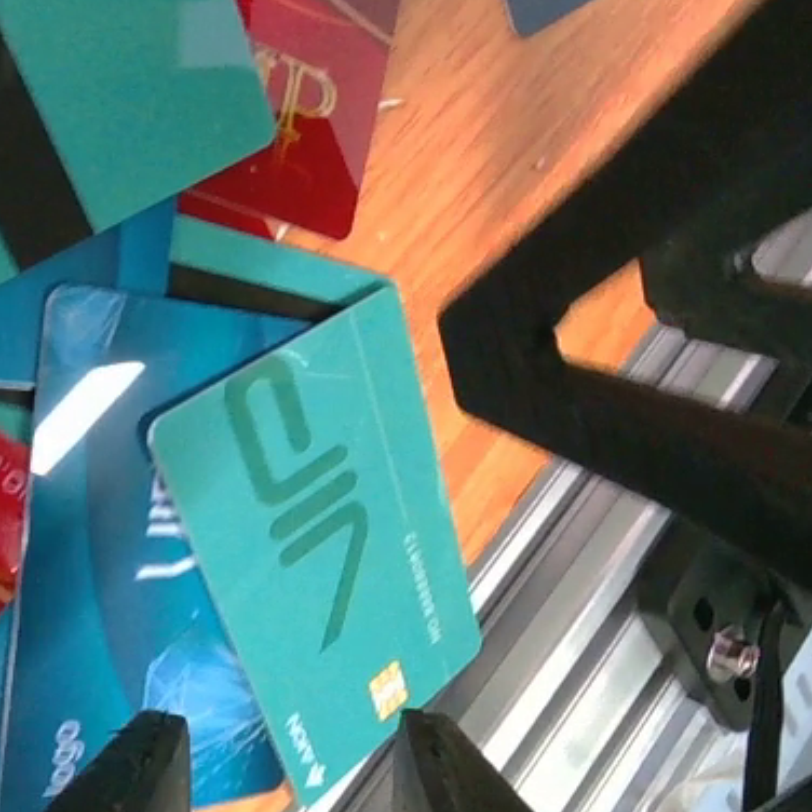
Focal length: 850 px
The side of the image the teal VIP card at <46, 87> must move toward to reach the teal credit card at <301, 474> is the right.
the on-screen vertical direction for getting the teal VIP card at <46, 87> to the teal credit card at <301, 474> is down
